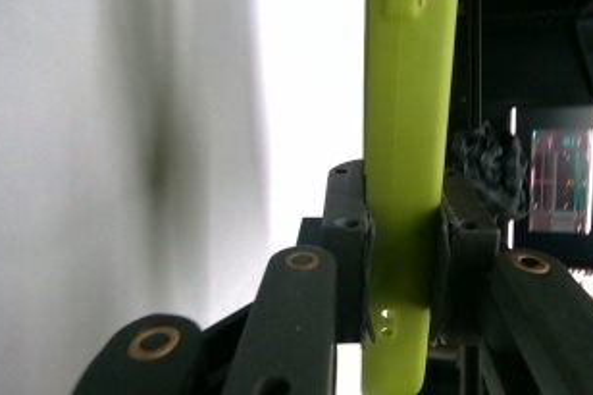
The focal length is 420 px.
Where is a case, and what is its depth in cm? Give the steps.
Pixel: (412, 78)
Endpoints: (364, 162), (443, 164)
Size in pixels = √((443 − 364)² + (164 − 162)²) = 79 px
Real size ≈ 1.5 cm
Distance = focal length × real size / size in pixels = 420 × 1.5 / 79 = 8.0 cm
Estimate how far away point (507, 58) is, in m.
1.288
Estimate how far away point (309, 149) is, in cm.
25.0
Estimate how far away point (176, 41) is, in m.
0.140
